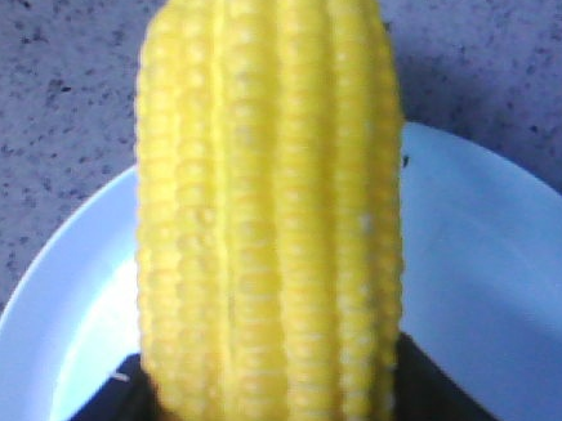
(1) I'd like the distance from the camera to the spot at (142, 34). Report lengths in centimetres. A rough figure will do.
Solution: around 20 cm
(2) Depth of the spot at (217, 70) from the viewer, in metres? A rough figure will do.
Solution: around 0.10 m
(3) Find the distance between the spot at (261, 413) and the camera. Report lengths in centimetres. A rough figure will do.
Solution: around 9 cm
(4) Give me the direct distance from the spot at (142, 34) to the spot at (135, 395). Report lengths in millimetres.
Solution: around 137 mm
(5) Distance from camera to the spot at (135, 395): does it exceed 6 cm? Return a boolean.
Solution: true
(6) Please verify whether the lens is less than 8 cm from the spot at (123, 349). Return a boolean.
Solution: false
